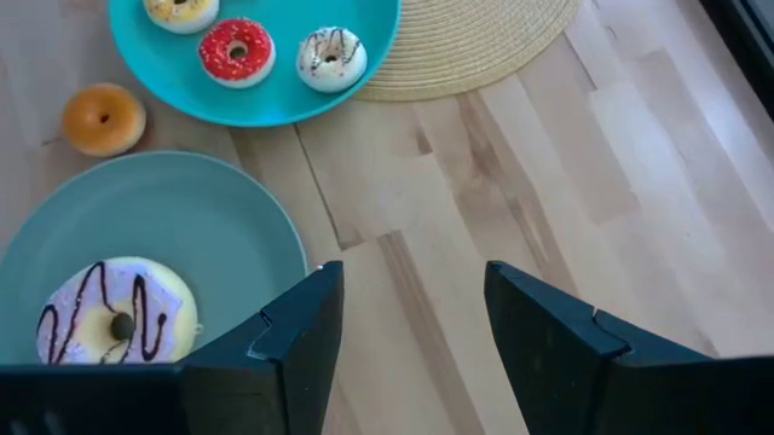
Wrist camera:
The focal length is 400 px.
Moving the teal plate near (167, 207) over to the small white sprinkled donut near (331, 62) requires a horizontal shift in the frame to the right.
To be in the horizontal centre of the wrist-camera image, the yellow donut near (175, 19) would need to be nudged to the right.
Side of the red donut near (237, 54) the gripper is on (as seen in the image): right
The answer for where the teal plate near (167, 207) is vertically in the image relative to the yellow donut near (175, 19) is down.
The vertical direction in the picture that takes the teal plate near (167, 207) to the small white sprinkled donut near (331, 62) is up.
